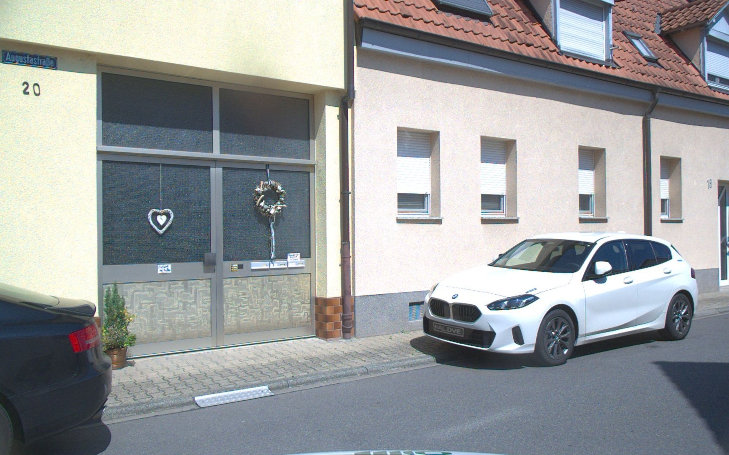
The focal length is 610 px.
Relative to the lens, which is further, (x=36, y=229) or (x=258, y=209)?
(x=258, y=209)

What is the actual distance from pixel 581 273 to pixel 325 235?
340cm

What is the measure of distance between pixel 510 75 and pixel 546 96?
1.05 meters

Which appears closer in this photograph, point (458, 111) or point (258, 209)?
point (258, 209)

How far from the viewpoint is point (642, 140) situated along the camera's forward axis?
1252 cm

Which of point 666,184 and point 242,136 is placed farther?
point 666,184

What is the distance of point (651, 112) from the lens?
12.6 meters

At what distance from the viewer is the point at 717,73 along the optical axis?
14518 millimetres

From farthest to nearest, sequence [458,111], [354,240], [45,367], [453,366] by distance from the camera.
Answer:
[458,111] > [354,240] > [453,366] > [45,367]

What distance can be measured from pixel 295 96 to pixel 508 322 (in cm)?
409

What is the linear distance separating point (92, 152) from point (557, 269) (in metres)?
5.59

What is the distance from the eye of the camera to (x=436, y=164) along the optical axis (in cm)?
960

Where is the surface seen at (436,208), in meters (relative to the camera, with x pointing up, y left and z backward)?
(0.23, -1.03, -9.59)

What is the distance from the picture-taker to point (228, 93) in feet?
25.9

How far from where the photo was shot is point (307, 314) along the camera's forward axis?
8.52 m

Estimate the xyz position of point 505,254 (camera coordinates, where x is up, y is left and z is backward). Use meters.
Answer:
(-0.41, -1.92, -8.76)

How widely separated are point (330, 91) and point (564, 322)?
4195 millimetres

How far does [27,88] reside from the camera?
6.32m

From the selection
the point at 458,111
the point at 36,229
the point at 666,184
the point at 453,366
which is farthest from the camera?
the point at 666,184

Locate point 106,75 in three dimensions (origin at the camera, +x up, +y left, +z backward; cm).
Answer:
(163, 304, -705)

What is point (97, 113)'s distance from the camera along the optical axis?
22.3 ft

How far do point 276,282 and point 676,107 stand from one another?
990cm

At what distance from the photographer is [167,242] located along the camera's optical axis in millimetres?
7396
